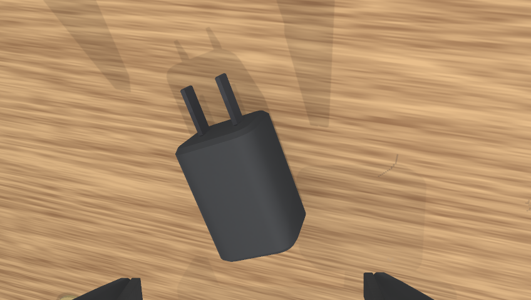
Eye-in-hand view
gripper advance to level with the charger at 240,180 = 2 centimetres.
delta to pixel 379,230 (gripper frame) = Right: 4 centimetres; up: 0 centimetres; forward: 4 centimetres.
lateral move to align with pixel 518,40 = Right: 8 centimetres.
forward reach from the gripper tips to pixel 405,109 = 3 centimetres.
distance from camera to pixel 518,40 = 12 centimetres.
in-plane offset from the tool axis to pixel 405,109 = Right: 5 centimetres; up: 4 centimetres.
